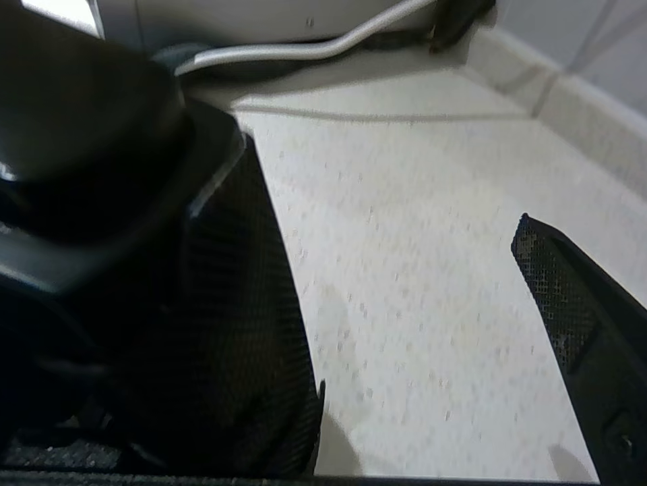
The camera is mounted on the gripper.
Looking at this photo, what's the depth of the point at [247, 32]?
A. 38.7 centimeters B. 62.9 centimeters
A
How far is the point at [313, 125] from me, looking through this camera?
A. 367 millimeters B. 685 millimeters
A
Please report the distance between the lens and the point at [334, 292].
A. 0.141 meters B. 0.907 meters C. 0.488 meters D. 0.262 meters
D
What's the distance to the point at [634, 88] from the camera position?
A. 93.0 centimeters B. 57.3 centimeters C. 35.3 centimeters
C
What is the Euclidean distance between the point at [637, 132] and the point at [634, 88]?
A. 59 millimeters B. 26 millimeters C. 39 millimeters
C
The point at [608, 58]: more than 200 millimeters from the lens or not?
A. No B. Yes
B
